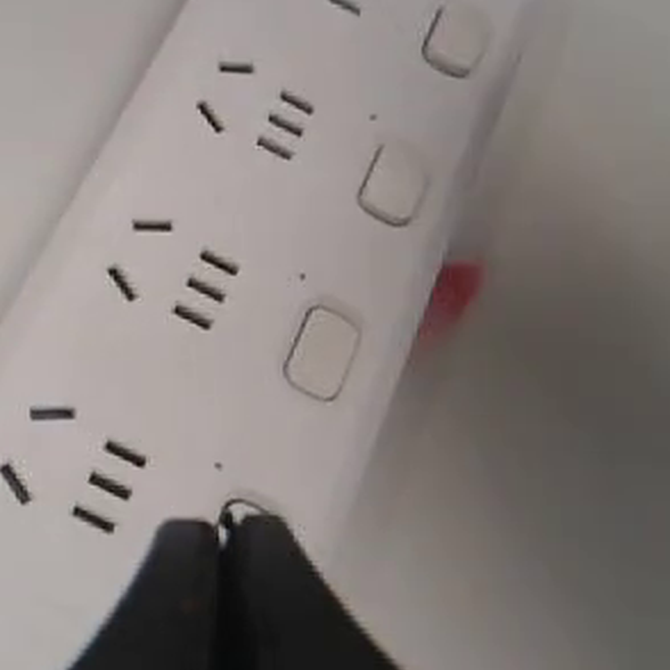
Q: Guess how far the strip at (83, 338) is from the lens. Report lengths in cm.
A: 21.5 cm
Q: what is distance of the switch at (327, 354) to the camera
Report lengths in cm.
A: 22.7 cm
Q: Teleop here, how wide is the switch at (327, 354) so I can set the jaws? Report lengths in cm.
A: 1.2 cm
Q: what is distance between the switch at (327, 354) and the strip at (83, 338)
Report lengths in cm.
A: 5.0 cm
